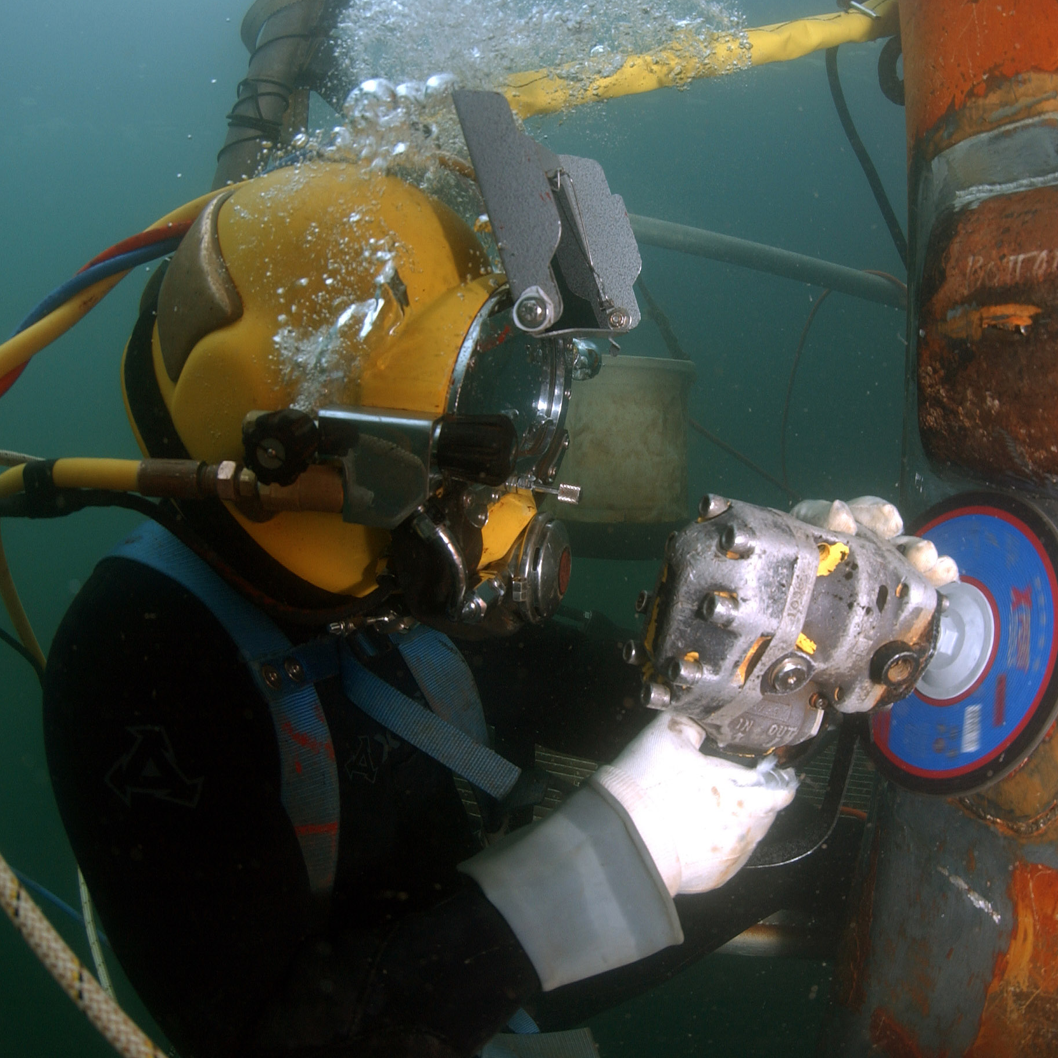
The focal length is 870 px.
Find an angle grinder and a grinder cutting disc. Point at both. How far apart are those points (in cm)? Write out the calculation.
Angle grinder: pixel (866, 638), depth ≈ 47.7 cm
Grinder cutting disc: pixel (985, 650), depth ≈ 58.5 cm
Difference across the image ≈ 11.3 cm
Depth difference = 58.5 − 47.7 = 10.8 cm
Total distance = √(difference across the image² + depth difference²) = √(11.3² + 10.8²) = 15.6 cm
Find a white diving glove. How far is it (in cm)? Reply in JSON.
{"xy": [627, 850], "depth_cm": 56.3}
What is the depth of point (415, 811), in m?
0.665
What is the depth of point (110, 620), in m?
0.568
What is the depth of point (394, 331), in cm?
55.5
